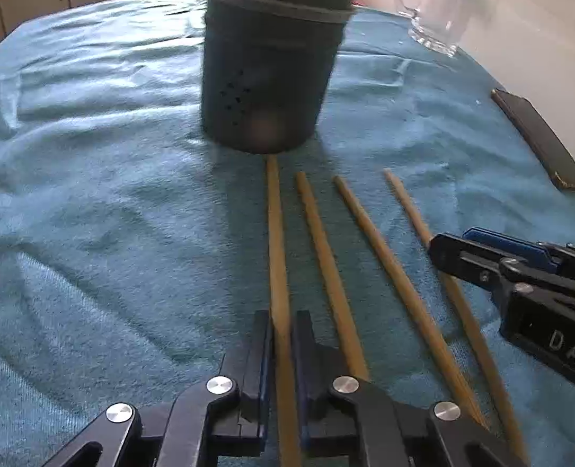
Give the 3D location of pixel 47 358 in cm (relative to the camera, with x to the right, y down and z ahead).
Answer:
(-10.0, 5.2, 10.1)

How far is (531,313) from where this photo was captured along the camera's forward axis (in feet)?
0.236

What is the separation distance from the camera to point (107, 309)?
120 millimetres

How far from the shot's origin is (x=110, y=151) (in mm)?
169

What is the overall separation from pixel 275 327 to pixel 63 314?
0.093 metres

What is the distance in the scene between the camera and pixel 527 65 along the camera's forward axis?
1.311 ft

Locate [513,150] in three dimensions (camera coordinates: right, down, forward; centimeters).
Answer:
(22.5, -8.3, 26.0)

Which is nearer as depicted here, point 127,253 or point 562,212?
point 127,253

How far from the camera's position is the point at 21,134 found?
0.546 feet

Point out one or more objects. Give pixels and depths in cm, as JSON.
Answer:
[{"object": "dark utensil holder", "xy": [272, 64], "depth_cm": 13.8}]

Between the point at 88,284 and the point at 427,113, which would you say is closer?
the point at 88,284

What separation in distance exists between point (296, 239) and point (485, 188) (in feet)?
0.521

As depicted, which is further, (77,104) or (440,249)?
(77,104)

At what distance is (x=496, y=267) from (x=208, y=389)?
0.119 metres

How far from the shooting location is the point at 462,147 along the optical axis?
236 millimetres

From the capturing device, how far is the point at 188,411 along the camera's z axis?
6.3cm

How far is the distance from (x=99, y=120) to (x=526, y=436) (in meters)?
0.318

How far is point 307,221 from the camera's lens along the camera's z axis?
6.44 inches
